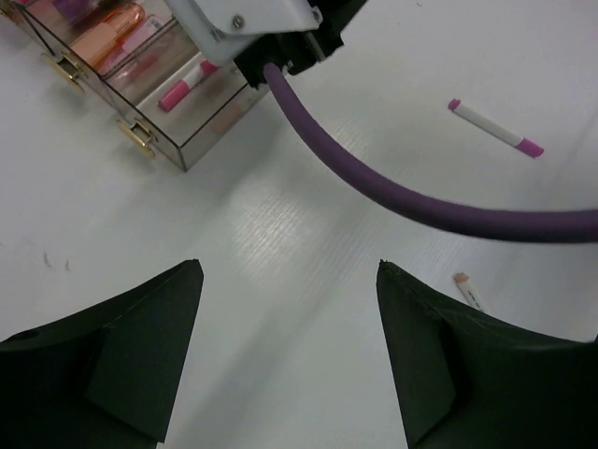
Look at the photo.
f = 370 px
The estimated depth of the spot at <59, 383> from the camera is 6.4 cm.
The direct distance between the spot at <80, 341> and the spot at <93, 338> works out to 0.4 cm.
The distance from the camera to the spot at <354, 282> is 35.3 cm.
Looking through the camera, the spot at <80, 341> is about 7.1 cm away.
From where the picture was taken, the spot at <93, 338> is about 7.5 cm away.
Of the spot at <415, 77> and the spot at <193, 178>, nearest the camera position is the spot at <193, 178>.
